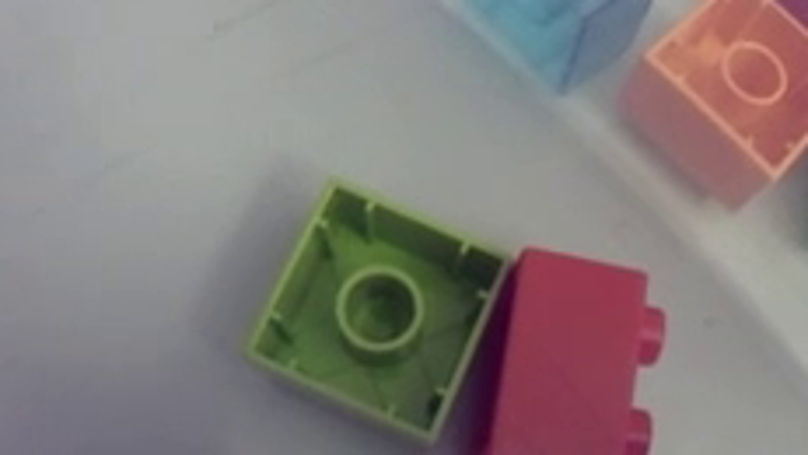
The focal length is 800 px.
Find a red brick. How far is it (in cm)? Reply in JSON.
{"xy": [564, 358], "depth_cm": 11.0}
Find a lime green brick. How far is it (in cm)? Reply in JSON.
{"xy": [376, 313], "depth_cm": 12.4}
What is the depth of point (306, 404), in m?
0.133
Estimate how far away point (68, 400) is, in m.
0.126
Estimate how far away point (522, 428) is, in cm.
10.7
